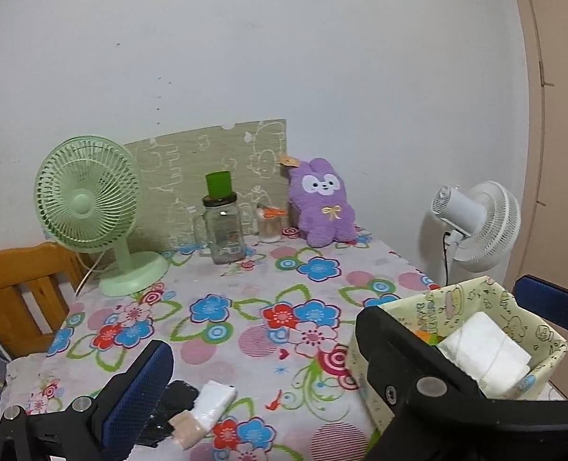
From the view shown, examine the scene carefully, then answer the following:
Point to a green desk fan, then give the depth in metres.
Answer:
[88,209], 0.407 metres

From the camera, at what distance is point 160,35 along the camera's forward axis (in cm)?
52.1

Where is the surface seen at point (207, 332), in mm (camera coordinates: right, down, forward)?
(-116, 151, 406)

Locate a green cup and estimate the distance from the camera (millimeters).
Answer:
(219, 185), 563 millimeters

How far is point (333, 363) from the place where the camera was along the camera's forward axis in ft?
1.083

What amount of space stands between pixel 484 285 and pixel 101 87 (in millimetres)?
827

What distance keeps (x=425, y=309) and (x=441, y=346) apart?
0.055 m

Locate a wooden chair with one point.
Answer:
(1, 294)

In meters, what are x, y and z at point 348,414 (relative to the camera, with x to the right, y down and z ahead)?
(0.068, 0.194, 0.258)

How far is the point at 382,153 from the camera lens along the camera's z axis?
77.6 centimetres

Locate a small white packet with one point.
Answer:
(217, 400)

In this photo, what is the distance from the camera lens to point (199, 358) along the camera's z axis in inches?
14.01

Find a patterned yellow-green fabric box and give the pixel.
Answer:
(555,355)

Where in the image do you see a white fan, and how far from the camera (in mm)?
(484, 226), 686 mm

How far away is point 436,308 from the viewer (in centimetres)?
29.0

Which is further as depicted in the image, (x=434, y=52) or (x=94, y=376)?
(x=434, y=52)

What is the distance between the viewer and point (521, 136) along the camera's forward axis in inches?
35.29

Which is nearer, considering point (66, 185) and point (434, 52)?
point (66, 185)

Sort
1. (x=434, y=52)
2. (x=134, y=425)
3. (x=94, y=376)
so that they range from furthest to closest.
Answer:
(x=434, y=52), (x=94, y=376), (x=134, y=425)

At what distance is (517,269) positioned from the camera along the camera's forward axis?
101.7 centimetres

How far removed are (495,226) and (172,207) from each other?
2.802ft

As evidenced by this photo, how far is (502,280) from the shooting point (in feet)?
3.636

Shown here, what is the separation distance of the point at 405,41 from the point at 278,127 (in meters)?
0.479
